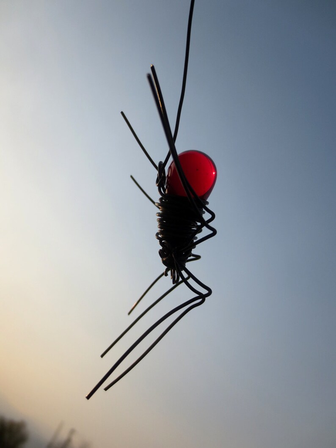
Check whether the distance from the camera to the spot at pixel <202, 161> is below 9 in.
1: No 2: Yes
Answer: 2
How far away does the bent wire leg seen at <150, 329> sit from the point where this was shot?
1: 4 in 2: 1 in 3: 2 in
Answer: 1
Estimate the distance between the camera and the red glass bead seen at <193, 174>.
Answer: 4 in
